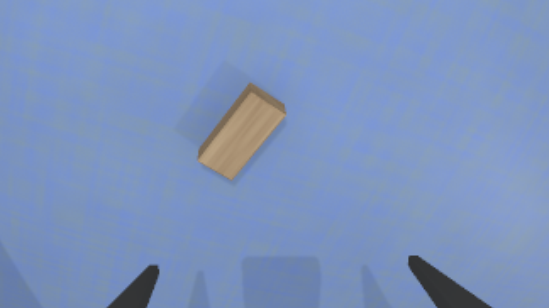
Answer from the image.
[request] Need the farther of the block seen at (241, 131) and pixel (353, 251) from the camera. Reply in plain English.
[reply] When the block seen at (241, 131) and pixel (353, 251) are compared by camera distance, the farther is pixel (353, 251).
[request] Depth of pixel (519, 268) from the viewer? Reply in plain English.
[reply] Measured from the camera, pixel (519, 268) is 0.29 metres away.
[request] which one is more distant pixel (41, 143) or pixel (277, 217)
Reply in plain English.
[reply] Of pixel (41, 143) and pixel (277, 217), the more distant from the viewpoint is pixel (277, 217).
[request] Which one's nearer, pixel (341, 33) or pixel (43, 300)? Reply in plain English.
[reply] Between pixel (341, 33) and pixel (43, 300), the one more in the foreground is pixel (341, 33).
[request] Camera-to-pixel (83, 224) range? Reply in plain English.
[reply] The distance between the lens and pixel (83, 224) is 0.24 metres.
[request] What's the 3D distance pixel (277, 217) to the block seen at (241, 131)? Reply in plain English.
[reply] The direct distance between pixel (277, 217) and the block seen at (241, 131) works out to 0.06 metres.
